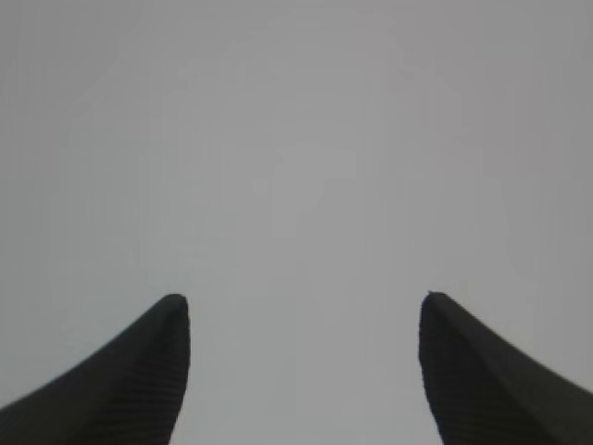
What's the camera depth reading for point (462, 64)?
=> 44.3 centimeters
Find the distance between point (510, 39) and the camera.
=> 44.7 centimeters
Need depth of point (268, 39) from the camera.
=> 43.5 centimeters
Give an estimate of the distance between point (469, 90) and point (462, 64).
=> 2.6 centimeters
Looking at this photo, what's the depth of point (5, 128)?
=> 41.5 centimeters
